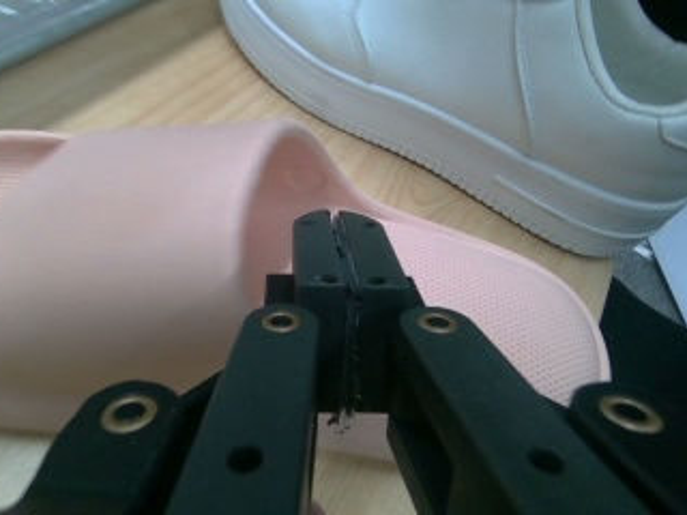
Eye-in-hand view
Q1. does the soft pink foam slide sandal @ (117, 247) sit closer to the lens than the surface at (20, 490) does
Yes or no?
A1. yes

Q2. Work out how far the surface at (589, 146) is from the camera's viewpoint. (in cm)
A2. 20.1 cm from the camera.

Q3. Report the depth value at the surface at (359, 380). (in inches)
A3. Close to 3.4 in.

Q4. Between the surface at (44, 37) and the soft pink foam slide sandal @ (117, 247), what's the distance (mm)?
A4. Around 195 mm.

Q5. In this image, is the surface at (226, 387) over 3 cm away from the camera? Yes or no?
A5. yes

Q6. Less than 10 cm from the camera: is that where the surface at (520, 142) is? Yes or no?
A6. no

